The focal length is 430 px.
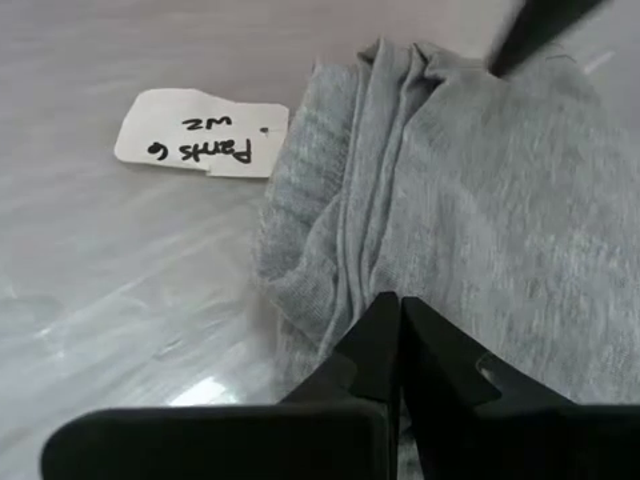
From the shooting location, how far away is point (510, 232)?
0.445ft

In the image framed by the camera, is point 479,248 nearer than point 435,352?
No

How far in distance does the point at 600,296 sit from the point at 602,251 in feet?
0.056

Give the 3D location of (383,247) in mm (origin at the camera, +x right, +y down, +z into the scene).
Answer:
(19, 2, 127)

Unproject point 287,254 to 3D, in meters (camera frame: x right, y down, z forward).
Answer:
(-0.009, 0.004, 0.124)

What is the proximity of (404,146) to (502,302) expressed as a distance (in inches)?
2.35

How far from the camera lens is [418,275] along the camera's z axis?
0.409 ft

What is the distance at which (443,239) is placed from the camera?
0.132 metres

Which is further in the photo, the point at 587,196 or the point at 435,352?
the point at 587,196

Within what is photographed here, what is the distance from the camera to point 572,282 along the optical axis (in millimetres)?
129

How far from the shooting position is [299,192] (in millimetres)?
132

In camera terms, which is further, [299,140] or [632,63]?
[632,63]

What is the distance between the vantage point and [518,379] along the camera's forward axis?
63 millimetres

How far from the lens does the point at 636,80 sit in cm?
19.8

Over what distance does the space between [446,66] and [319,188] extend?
74mm

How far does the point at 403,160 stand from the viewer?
14.2 cm

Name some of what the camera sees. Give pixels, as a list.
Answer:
- paper tag [199, 134]

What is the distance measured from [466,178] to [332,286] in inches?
2.45
